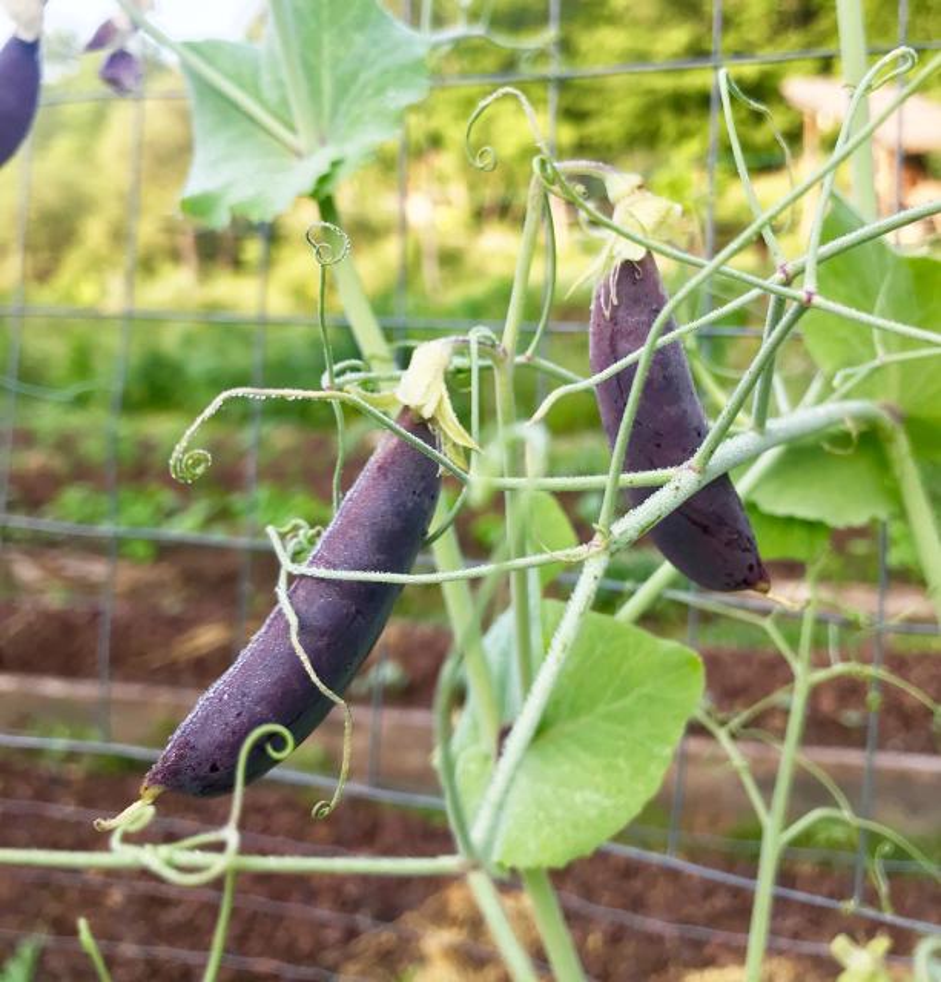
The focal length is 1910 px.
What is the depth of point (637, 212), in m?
0.347
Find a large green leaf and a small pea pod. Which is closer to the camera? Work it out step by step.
Large green leaf: pixel (584, 738), depth ≈ 40.4 cm
Small pea pod: pixel (670, 433), depth ≈ 32.8 cm
Depths: 32.8 < 40.4
Closer to the camera: small pea pod
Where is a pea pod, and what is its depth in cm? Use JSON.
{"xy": [323, 628], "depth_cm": 30.7}
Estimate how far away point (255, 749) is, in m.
0.307
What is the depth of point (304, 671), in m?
0.306
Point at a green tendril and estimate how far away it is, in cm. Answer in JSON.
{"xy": [318, 683], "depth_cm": 30.1}
